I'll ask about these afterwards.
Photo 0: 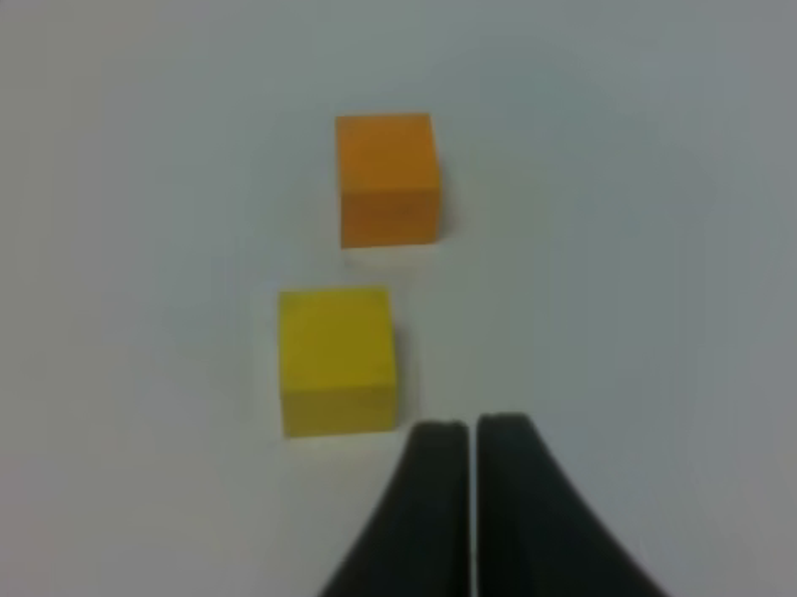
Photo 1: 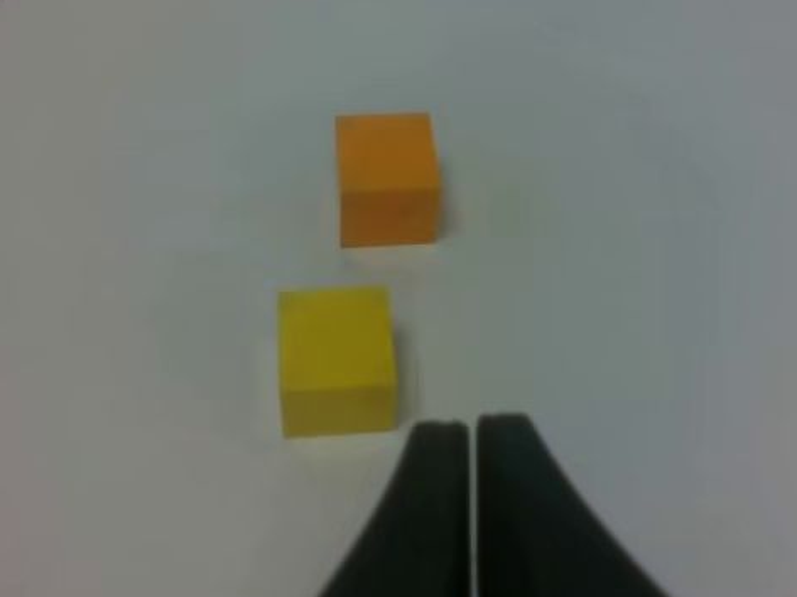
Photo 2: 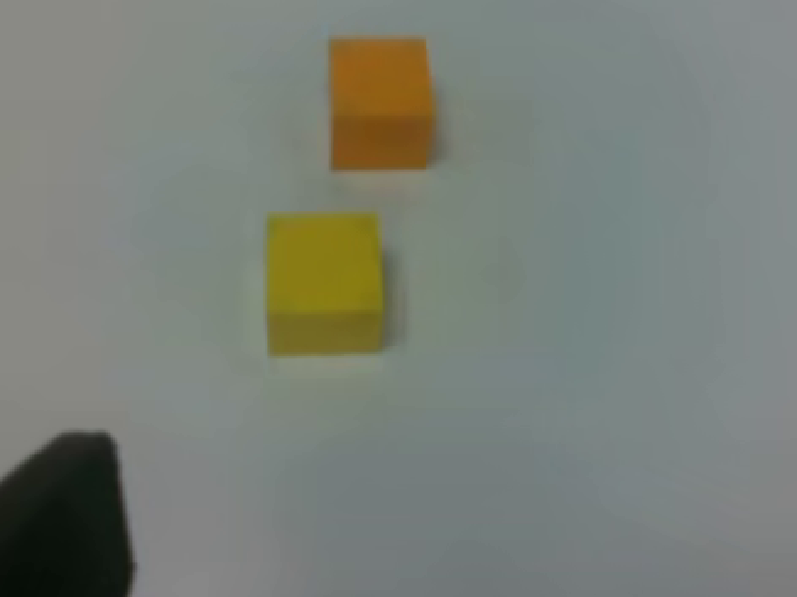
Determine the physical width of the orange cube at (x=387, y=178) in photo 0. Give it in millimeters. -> 41mm
